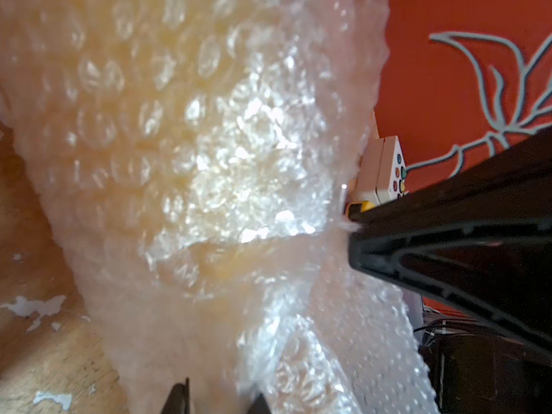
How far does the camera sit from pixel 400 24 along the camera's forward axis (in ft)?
1.64

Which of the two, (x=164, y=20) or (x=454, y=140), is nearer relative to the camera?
(x=164, y=20)

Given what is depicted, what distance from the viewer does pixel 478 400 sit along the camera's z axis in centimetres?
31.9

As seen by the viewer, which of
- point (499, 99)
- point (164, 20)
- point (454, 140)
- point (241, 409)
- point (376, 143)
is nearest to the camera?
point (164, 20)

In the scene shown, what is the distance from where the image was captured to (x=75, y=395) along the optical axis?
0.11 m

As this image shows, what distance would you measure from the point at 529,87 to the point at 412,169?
0.546 feet

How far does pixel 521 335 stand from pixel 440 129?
18.67 inches

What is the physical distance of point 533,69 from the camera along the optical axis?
46.9cm

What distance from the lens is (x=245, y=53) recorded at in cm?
6.3

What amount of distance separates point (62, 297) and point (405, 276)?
0.412 ft

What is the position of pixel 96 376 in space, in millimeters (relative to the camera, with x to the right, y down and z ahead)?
(-73, 65, 114)

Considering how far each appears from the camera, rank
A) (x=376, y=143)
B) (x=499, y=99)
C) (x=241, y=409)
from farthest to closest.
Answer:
(x=499, y=99) → (x=376, y=143) → (x=241, y=409)

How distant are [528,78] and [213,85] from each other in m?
0.54

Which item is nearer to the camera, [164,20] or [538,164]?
[164,20]

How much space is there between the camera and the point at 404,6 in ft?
1.61

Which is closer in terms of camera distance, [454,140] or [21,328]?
[21,328]

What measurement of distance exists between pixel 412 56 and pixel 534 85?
146mm

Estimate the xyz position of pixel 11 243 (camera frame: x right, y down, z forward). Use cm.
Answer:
(-9.0, 1.1, 9.1)

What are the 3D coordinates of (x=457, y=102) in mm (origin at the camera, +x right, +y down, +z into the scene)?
(250, -139, 520)

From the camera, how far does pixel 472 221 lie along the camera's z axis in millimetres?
97

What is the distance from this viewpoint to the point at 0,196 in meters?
0.09

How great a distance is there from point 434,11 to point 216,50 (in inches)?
20.37

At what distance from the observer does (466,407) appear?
0.32m
